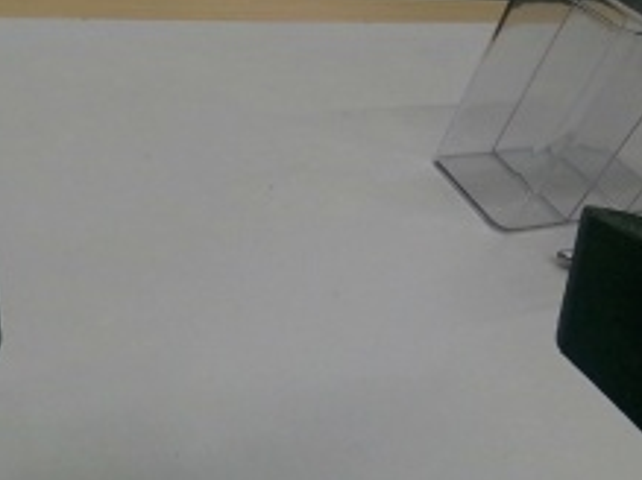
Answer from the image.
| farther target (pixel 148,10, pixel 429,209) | pixel 148,10 |
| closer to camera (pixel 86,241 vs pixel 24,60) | pixel 86,241 |
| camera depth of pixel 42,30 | 340 millimeters |
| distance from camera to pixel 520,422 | 231 millimeters |
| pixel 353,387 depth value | 220 millimeters |
